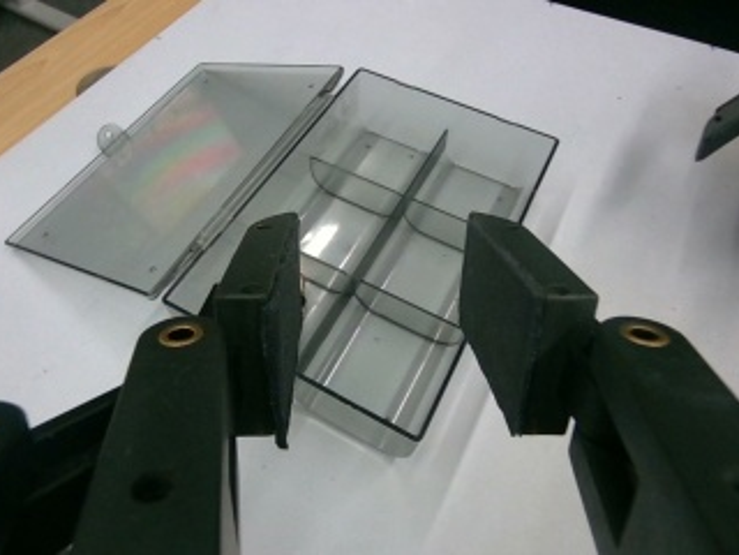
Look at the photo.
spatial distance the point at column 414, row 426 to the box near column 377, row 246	3.9 inches.
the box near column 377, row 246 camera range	10.9 inches.
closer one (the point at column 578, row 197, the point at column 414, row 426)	The point at column 414, row 426.
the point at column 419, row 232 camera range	11.4 inches.
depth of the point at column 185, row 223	11.3 inches.
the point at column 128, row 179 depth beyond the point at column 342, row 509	3.4 inches.
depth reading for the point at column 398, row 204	10.8 inches.
